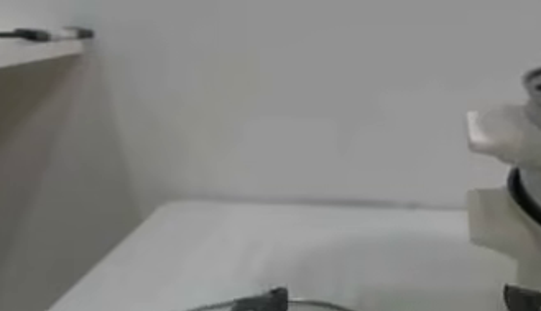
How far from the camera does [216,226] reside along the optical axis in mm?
672

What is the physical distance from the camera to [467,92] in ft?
2.092

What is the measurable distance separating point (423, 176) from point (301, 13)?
0.255 m

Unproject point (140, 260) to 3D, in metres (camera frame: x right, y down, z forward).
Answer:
(-0.133, 0.111, 0.601)

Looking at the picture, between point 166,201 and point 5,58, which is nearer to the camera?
point 5,58

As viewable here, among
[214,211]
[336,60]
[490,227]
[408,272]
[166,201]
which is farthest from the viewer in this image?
[166,201]

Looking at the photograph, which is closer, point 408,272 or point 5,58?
point 408,272

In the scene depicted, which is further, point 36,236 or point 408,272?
point 36,236

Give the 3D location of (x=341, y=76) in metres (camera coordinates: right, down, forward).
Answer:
(0.089, -0.098, 0.669)

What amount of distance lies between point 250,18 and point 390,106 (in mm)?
201

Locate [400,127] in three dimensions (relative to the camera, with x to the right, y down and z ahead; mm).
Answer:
(165, -36, 670)

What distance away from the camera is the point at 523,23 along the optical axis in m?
0.598

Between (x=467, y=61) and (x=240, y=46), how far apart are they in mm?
279

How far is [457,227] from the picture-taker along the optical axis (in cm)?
62.2

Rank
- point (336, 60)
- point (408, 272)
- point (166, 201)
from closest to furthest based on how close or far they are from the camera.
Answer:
1. point (408, 272)
2. point (336, 60)
3. point (166, 201)

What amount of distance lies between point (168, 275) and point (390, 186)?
29.9 cm

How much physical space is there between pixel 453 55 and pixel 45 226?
60.9cm

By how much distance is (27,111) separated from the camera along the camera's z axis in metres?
0.780

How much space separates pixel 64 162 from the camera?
0.790m

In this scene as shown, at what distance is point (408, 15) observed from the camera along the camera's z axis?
62.8 cm

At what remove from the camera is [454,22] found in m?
0.617

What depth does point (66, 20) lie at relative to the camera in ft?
2.398

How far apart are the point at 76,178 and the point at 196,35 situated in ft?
0.873
